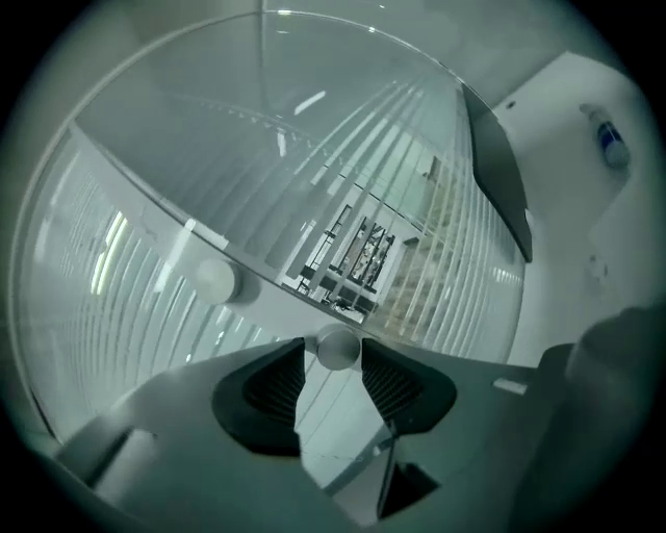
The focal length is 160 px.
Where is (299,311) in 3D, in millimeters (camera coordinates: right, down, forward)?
(-24, 34, 109)

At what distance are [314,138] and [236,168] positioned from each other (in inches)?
3.65

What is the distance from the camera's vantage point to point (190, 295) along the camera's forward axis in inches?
4.46

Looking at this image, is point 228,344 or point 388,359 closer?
point 388,359

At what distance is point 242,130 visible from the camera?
4.91 inches

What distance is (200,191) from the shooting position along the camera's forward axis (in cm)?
11.3

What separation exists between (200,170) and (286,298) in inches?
5.93

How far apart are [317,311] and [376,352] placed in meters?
0.047

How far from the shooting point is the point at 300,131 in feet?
0.483

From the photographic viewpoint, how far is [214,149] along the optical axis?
0.381ft

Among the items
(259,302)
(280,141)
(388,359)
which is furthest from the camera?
(280,141)

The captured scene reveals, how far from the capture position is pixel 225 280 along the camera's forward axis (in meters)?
0.083

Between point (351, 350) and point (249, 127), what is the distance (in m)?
0.235

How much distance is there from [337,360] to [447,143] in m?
0.374

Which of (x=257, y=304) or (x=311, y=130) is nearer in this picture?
(x=257, y=304)

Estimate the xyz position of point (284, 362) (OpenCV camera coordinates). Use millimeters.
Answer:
(-24, 49, 69)

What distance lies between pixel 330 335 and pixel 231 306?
0.259 ft

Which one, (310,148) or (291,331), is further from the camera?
(310,148)

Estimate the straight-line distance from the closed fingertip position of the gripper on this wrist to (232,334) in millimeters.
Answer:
101

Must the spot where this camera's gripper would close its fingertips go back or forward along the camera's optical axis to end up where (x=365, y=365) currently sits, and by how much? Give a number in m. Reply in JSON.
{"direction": "back", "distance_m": 0.023}

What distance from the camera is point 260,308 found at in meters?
0.100

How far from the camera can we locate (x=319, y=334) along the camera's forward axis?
0.103 m

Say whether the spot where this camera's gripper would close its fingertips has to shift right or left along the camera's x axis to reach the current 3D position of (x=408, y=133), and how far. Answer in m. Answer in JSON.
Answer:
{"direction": "right", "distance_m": 0.110}

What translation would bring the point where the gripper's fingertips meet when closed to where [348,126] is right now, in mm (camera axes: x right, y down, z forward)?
(12, -235, 56)

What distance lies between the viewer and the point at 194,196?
4.36 inches

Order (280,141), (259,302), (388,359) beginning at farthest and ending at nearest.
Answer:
(280,141) > (259,302) > (388,359)

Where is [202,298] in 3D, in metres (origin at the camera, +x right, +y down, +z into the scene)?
(-0.089, 0.023, 0.088)
